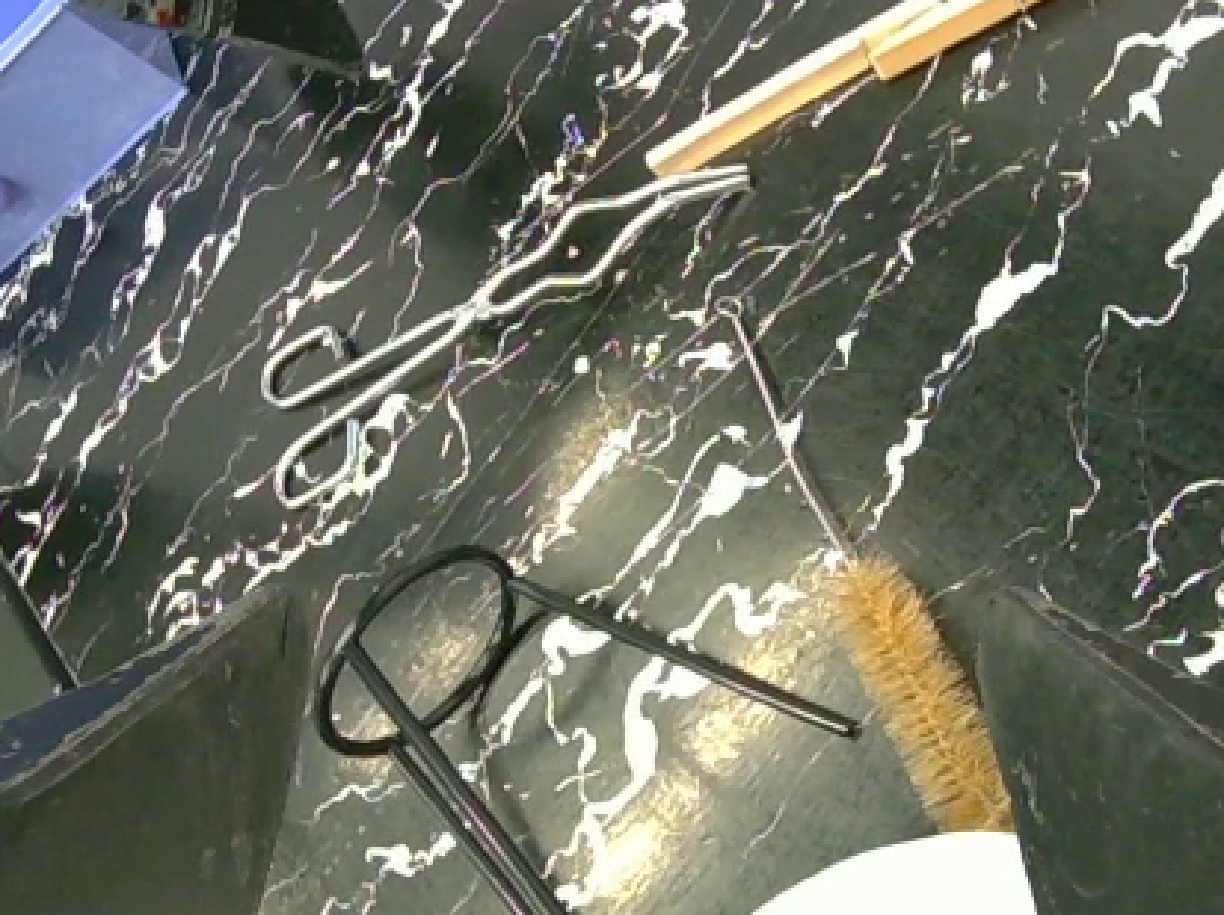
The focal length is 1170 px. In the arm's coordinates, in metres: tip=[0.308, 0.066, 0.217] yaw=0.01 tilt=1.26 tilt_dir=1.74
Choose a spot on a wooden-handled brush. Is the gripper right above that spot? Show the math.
Wooden-handled brush: pixel (917, 682)
Going straight down, the gripper lands at: (991, 756)
Offset right in the picture ≈ -0.015 m
Offset up in the picture ≈ 0.019 m
Picture right, in the arm's axes = (cos(yaw), sin(yaw)) = (cos(0.01), sin(0.01)) = (1.000, 0.010)
Picture up, in the arm's axes = (-sin(yaw), cos(yaw)) = (-0.010, 1.000)
Move = offset right × picture right + offset up × picture up = -0.015 × (1.000, 0.010) + 0.019 × (-0.010, 1.000) = (-0.015, 0.019) m
New position = tip + move = (0.308, 0.066) + (-0.015, 0.019) = (0.293, 0.085) m
Length of the move = √((-0.015)² + 0.019²) = 0.024 m
Lined up (within 0.02 m)? 0.024 ≥ 0.02, so no
